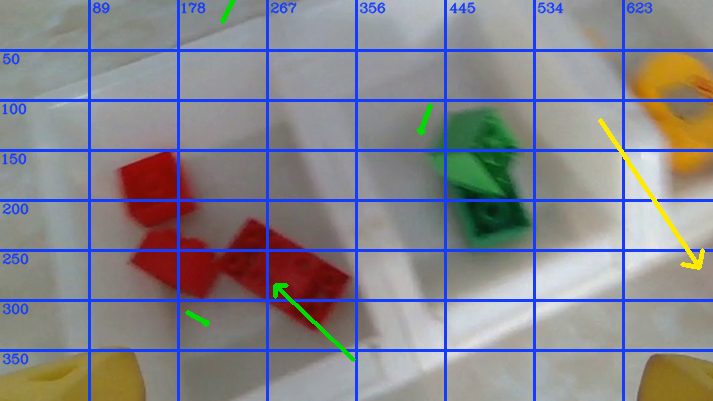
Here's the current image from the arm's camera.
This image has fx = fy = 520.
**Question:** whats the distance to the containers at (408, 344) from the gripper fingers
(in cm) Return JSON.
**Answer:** {"value_cm": 13.1}

